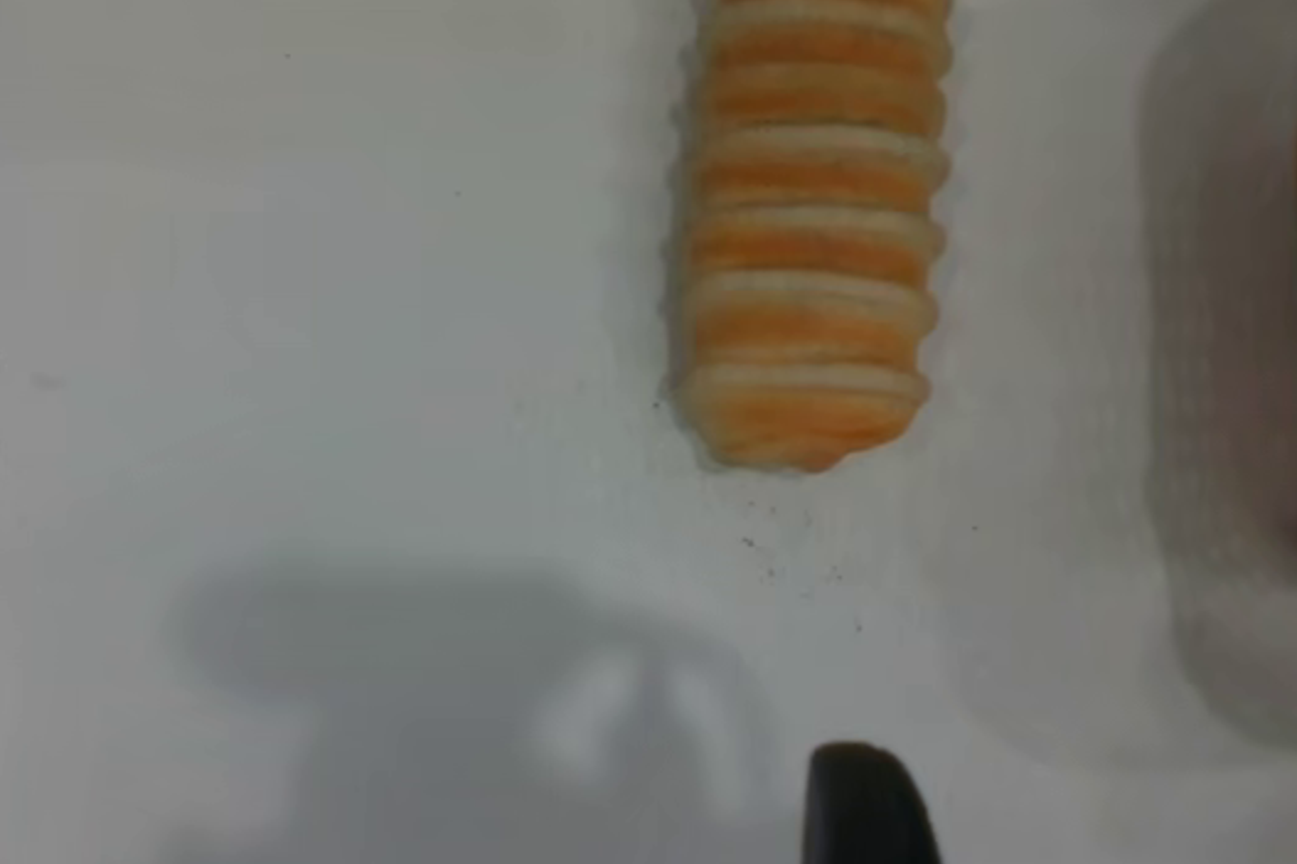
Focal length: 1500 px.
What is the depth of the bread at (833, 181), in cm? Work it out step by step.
Actual size ≈ 5.4 cm
Endpoints: (691, 169), (934, 190)
Size in pixels = sqrt((934 - 691)^2 + (190 - 169)^2) = 244 px
Distance = focal length * actual size / size in pixels = 1500 * 5.4 / 244 = 33.2 cm
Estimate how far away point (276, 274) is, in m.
0.36
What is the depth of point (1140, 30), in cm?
38.5
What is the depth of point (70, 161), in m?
0.35
